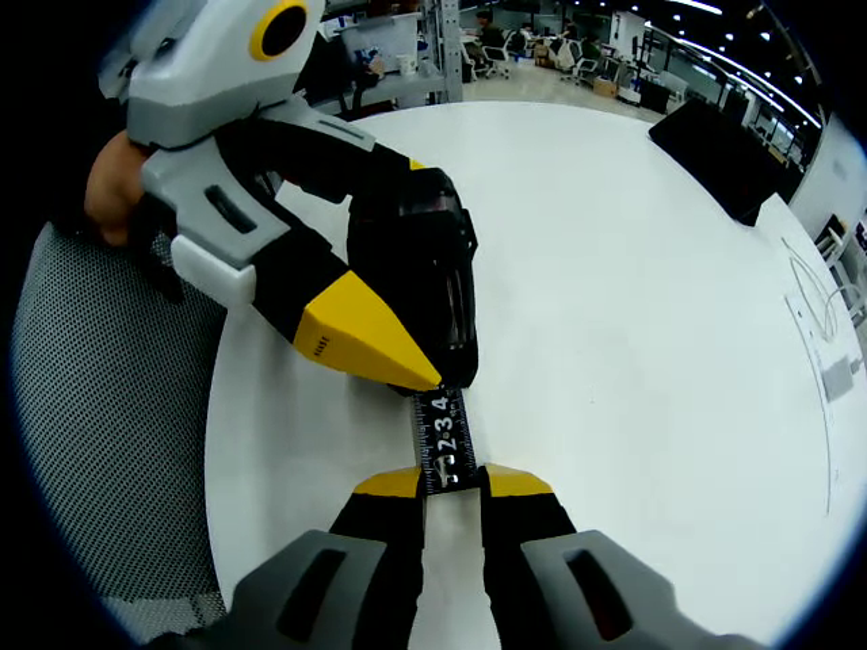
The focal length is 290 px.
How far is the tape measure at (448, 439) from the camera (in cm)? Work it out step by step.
Real size ≈ 2.3 cm
Edge pixels: (417, 446), (469, 436)
Size in the image = √((469 − 417)² + (446 − 436)²) = 53 px
Distance = focal length × real size / size in the image = 290 × 2.3 / 53 = 12.6 cm
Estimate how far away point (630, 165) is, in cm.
25.2
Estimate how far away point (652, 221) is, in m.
0.202
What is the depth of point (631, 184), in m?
0.231
